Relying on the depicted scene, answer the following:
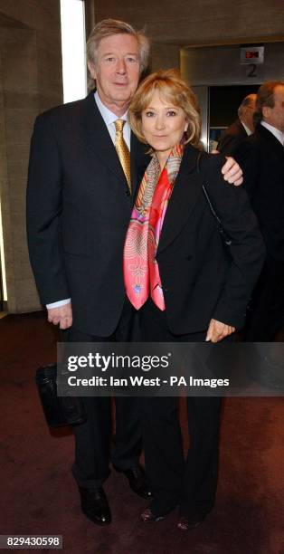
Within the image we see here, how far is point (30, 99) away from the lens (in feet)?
16.4

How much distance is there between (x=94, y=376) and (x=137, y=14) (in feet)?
15.7

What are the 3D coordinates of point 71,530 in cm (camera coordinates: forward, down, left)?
(219, 107, 30)

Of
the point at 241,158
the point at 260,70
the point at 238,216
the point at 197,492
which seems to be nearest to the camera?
the point at 238,216

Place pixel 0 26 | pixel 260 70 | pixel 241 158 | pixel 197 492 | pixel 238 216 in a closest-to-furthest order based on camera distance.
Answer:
pixel 238 216, pixel 197 492, pixel 241 158, pixel 0 26, pixel 260 70

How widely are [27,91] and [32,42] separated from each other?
1.49ft

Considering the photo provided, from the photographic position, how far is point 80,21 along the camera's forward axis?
5582mm

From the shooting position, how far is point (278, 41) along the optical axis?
19.3 feet

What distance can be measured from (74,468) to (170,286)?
1.04m

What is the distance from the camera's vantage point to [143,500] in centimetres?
241

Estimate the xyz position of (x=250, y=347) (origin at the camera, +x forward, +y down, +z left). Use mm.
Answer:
(3699, 500, -771)

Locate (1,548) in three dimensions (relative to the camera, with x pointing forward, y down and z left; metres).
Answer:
(2.07, 1.08, 0.56)

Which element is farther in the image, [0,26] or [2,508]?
[0,26]

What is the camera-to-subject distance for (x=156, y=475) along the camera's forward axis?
2137 millimetres

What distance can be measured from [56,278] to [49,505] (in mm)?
1074

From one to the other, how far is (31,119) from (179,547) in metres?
4.15

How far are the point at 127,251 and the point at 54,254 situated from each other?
1.02ft

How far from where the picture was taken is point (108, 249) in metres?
2.03

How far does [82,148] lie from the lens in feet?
6.58

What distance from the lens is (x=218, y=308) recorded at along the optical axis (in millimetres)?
1883

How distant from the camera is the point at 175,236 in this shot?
1793mm

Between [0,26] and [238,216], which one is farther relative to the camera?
[0,26]

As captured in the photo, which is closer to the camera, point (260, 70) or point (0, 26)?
point (0, 26)
